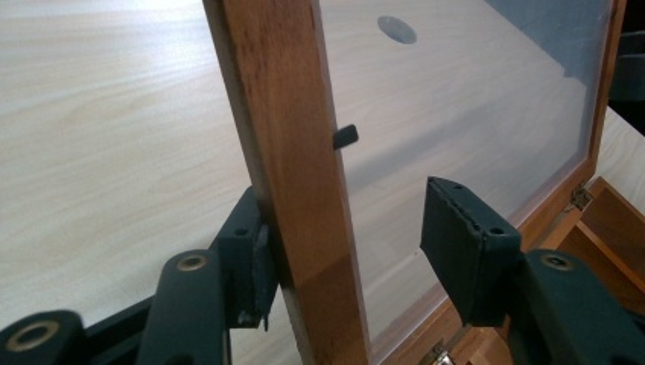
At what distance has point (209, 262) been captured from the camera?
6.8 cm

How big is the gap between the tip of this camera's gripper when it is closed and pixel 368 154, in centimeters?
14.0

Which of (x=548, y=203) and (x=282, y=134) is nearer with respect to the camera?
(x=282, y=134)

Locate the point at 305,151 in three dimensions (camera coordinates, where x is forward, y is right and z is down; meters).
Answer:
(0.072, -0.004, -0.007)

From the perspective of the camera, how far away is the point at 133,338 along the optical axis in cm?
6.1

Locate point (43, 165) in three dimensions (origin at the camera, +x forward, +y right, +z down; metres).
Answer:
(0.172, -0.146, -0.009)

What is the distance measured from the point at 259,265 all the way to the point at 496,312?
53 millimetres

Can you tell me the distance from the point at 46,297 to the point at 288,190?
141 mm

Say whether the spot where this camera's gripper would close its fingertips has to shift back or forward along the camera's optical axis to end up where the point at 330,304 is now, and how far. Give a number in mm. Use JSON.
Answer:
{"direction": "back", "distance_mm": 28}

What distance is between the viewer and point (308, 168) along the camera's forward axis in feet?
0.24

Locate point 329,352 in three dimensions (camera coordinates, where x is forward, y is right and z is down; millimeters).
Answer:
(89, 2, 46)

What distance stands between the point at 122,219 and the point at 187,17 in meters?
0.18

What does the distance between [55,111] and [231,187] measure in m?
0.11

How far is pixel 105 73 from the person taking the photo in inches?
8.45

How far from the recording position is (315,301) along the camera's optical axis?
83 mm

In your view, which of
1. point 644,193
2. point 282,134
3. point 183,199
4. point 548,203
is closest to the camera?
point 282,134

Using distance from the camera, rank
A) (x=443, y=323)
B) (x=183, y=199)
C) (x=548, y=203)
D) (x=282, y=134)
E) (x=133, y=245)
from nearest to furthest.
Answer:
(x=282, y=134) → (x=443, y=323) → (x=133, y=245) → (x=183, y=199) → (x=548, y=203)

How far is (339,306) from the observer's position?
3.42 inches

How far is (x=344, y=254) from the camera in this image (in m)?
0.08

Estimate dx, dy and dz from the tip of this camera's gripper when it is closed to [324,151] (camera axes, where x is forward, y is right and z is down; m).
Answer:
(-0.039, -0.009, -0.015)

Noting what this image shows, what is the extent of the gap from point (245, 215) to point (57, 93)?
19.1 cm

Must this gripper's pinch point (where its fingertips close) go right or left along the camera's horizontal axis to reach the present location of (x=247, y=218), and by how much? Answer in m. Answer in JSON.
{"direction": "left", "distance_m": 0.028}

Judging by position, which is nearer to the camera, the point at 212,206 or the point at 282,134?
the point at 282,134

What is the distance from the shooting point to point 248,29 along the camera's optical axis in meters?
0.06

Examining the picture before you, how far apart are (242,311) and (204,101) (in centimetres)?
18.7

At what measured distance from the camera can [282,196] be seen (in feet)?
0.24

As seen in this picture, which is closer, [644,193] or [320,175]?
[320,175]
